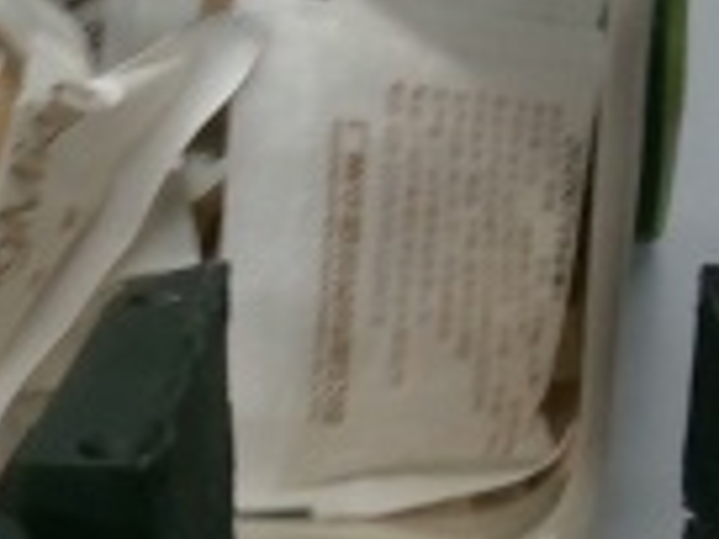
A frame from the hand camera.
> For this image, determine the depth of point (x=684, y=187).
Close to 0.199 metres.
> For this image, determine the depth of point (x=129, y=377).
Close to 0.081 metres.
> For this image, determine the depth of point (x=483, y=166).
Close to 0.131 metres.
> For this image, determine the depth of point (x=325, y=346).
Close to 0.126 metres.
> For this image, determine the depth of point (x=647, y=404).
Close to 0.176 metres.
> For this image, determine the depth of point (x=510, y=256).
Close to 0.130 metres.
